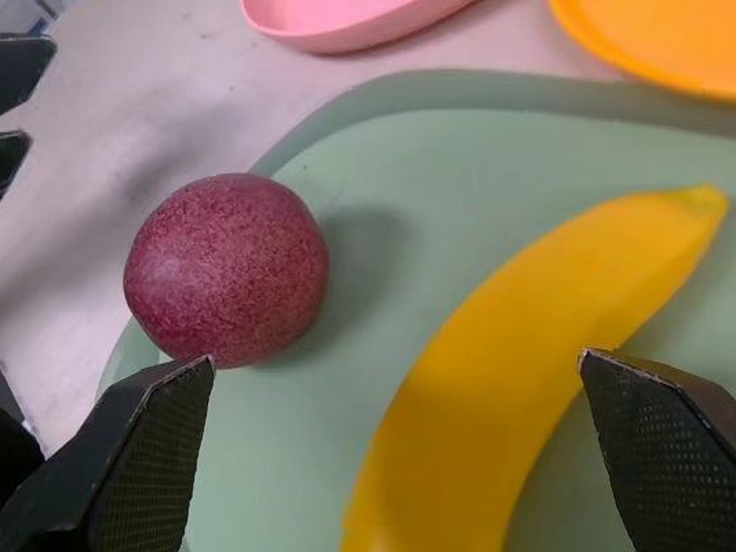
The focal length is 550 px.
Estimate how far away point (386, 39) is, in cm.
24.4
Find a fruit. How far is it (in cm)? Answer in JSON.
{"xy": [225, 282], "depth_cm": 15.6}
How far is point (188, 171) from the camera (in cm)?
29.0
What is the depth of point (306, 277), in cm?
17.1
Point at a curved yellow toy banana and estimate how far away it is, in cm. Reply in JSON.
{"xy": [491, 386], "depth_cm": 12.5}
